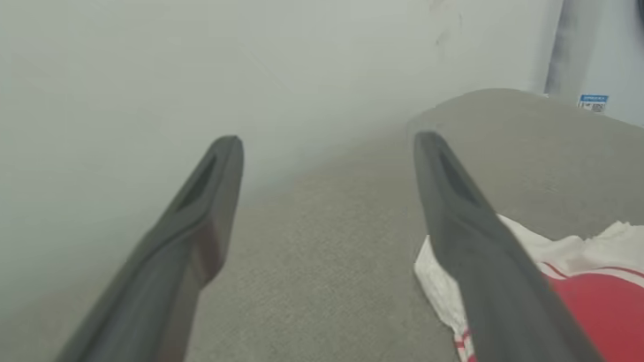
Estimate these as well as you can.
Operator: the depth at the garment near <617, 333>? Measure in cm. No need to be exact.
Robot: About 24 centimeters.
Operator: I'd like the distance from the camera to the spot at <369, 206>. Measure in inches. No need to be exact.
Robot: Approximately 17 inches.
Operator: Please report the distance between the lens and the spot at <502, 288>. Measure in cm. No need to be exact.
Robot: Somewhere near 7 centimeters.
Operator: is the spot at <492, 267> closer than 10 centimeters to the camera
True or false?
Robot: true
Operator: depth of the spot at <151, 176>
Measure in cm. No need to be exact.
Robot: It's 55 centimeters away.
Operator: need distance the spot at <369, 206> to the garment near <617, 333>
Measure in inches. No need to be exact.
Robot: Looks like 9 inches.
